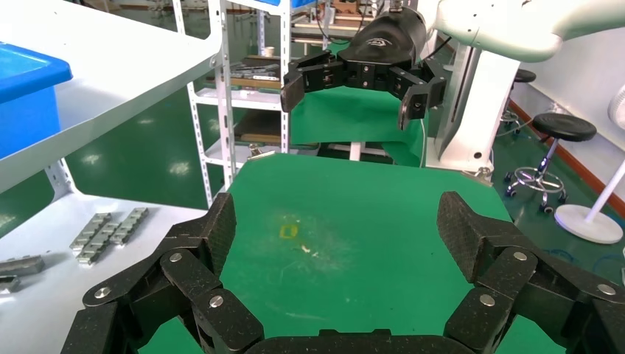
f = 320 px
> Work out how much farther the spot at 189,164 lies from the camera than the spot at 387,189 does.
1.66 metres
> Can you tell if the spot at 559,245 is closer to the camera than the spot at 398,240?
no
> Where along the depth axis is the spot at 559,161, counting from the camera?
2.74 metres
> Tell me which of the spot at 444,124 and the spot at 63,280 is more distant from the lens.
the spot at 444,124
> How distant is the spot at 444,124 from the spot at 63,280?
2.05 metres
> Could you tell me how far apart the spot at 559,245 and the spot at 559,161 really are?
1.19 metres
